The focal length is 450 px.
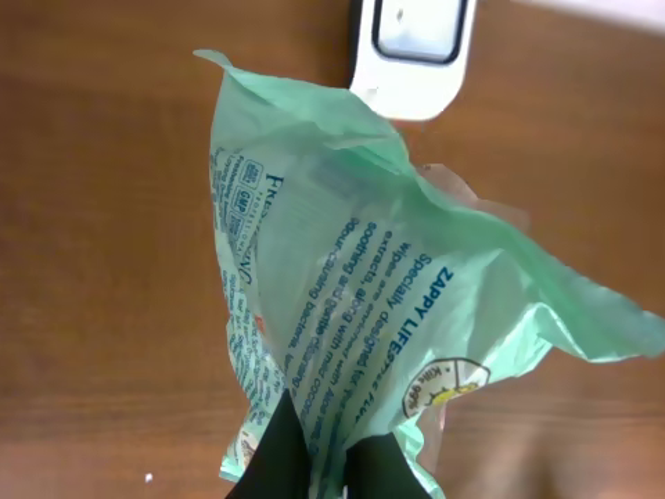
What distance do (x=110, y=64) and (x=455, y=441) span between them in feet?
1.463

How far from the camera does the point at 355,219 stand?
2.94 inches

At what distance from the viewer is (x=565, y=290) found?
3.08 inches

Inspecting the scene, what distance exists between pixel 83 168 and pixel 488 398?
410 millimetres

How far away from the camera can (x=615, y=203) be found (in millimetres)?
469

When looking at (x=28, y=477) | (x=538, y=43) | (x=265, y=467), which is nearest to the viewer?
(x=265, y=467)

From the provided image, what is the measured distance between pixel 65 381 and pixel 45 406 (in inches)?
0.91

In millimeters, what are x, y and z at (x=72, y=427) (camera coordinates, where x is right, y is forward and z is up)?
(-202, 347, -139)

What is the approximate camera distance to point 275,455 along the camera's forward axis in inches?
2.65

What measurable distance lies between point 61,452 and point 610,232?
0.543 metres

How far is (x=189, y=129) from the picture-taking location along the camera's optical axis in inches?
14.77

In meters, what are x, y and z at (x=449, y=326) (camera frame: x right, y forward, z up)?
(0.018, 0.071, -0.012)

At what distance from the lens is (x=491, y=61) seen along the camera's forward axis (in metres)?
0.441

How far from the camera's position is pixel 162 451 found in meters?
0.361

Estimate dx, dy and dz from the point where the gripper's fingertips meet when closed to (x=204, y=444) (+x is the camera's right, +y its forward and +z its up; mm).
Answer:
(-105, 273, -126)

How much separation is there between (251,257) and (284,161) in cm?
1.9

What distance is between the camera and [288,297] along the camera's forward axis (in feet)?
0.260

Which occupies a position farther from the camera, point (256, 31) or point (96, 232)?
point (256, 31)

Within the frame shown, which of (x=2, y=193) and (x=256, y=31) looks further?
(x=256, y=31)

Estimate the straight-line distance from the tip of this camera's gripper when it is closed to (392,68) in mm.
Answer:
310

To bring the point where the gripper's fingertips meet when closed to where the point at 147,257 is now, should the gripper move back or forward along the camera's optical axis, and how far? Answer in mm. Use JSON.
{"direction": "forward", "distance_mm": 269}

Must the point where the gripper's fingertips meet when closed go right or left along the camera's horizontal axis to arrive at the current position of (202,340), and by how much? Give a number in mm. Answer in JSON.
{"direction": "left", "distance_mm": 106}

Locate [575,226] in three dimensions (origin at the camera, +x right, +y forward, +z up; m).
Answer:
(0.248, 0.456, 0.023)

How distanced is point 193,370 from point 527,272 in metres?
0.342

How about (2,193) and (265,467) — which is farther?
(2,193)

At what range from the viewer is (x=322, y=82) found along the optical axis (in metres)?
0.401

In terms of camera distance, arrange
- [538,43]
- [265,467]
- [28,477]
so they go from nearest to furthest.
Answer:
1. [265,467]
2. [28,477]
3. [538,43]
